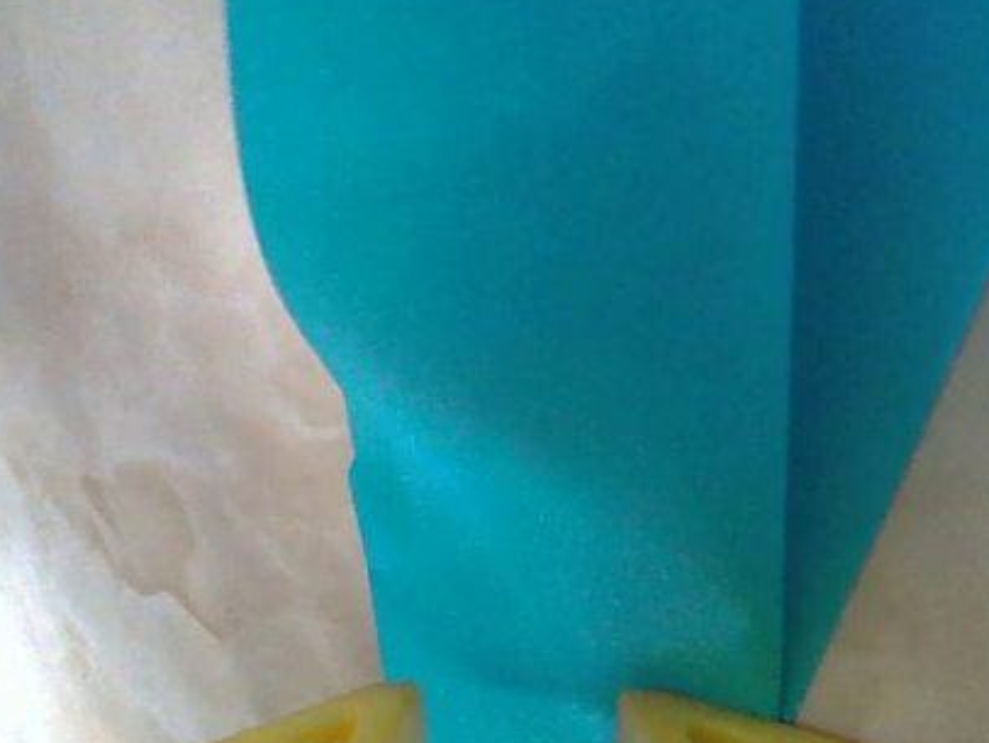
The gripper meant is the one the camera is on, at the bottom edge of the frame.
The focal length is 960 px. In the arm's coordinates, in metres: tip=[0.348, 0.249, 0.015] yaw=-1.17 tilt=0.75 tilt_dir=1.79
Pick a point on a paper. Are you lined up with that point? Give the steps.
Paper: pixel (534, 261)
Going straight down, the gripper lands at: (560, 715)
Offset right in the image ~ -0.002 m
Offset up in the image ~ 0.046 m
Image right, in the arm's axes = (cos(yaw), sin(yaw)) = (cos(-1.17), sin(-1.17)) = (0.390, -0.921)
Image up, in the arm's axes = (-sin(yaw), cos(yaw)) = (0.921, 0.390)
Move = offset right * image right + offset up * image up = -0.002 * (0.390, -0.921) + 0.046 * (0.921, 0.390) = (0.042, 0.020) m
New position = tip + move = (0.348, 0.249) + (0.042, 0.020) = (0.390, 0.269) m
Distance to move = sqrt(0.042**2 + 0.020**2) = 0.047 m
Lined up (within 0.02 m)? 0.047 >= 0.02, so no
